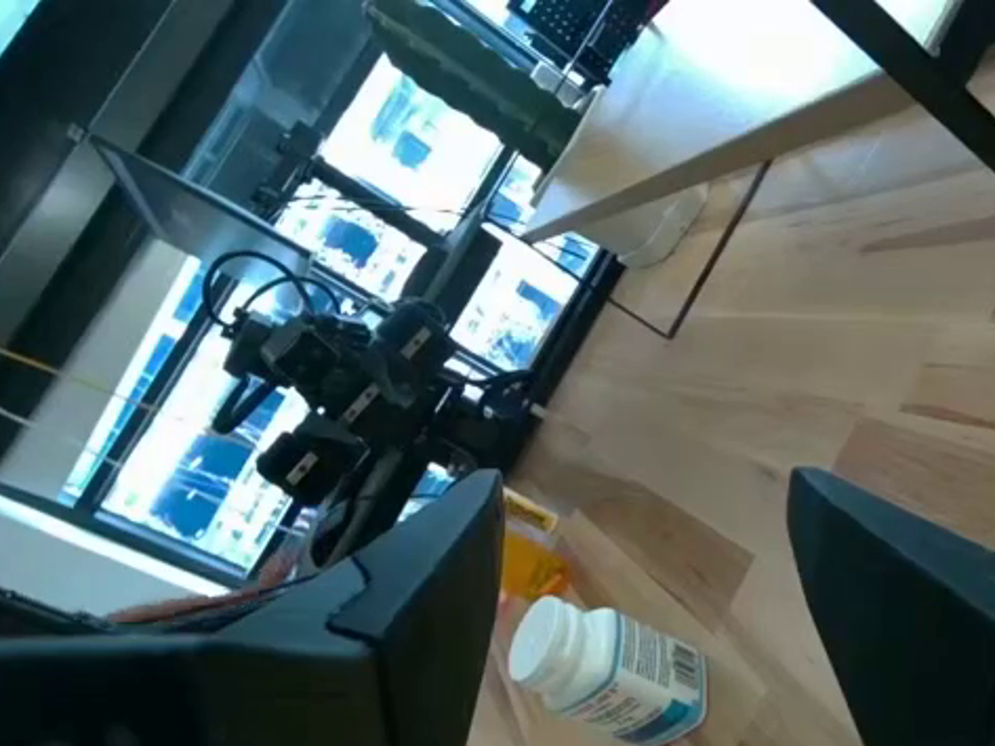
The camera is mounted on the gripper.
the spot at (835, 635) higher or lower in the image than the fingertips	lower
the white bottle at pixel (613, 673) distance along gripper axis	0.136 metres
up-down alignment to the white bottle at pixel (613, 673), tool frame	down by 0.167 metres
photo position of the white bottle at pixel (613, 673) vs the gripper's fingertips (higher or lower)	lower
